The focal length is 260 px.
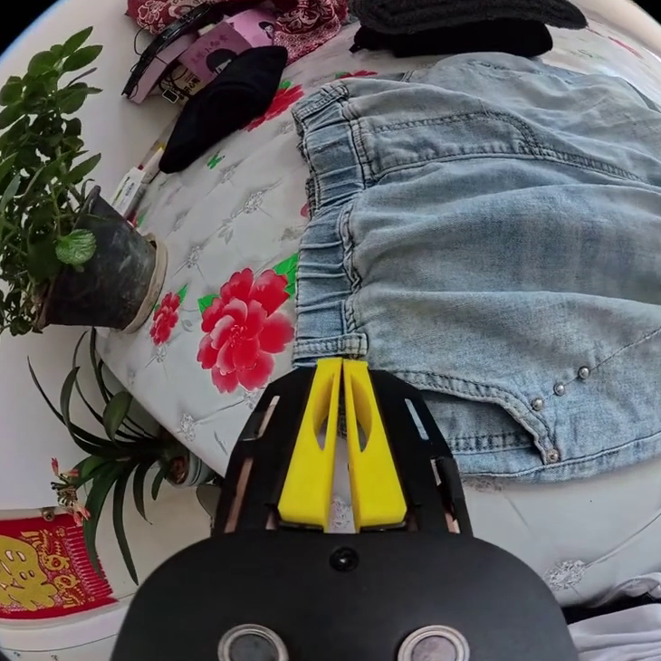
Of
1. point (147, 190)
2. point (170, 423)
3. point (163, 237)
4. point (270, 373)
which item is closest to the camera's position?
point (270, 373)

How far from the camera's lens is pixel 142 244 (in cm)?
33.2

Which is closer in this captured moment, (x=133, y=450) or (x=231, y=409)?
(x=231, y=409)

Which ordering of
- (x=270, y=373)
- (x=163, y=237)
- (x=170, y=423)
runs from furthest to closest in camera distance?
(x=163, y=237), (x=170, y=423), (x=270, y=373)

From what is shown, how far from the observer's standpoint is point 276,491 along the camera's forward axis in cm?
6.1

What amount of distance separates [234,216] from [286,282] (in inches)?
5.89

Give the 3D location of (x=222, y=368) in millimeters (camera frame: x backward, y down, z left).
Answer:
(-250, 38, 113)

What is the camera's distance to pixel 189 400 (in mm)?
265

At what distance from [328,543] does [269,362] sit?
0.192 meters

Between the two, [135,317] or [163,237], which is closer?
[135,317]

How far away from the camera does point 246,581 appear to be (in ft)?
0.115

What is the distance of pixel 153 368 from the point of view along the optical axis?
1.054ft

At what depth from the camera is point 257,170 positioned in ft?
1.034

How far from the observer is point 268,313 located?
0.798 feet

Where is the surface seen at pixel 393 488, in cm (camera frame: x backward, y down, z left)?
(-6.2, 4.4, -1.8)

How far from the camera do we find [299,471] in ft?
0.222

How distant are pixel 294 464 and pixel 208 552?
0.117 ft

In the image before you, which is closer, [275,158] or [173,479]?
[275,158]

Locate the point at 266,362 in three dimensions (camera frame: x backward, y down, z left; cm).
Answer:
(-22.8, 2.8, 5.9)

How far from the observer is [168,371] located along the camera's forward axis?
0.979 ft

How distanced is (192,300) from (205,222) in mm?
125

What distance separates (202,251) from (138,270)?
0.111 metres

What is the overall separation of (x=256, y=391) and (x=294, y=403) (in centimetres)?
14.3
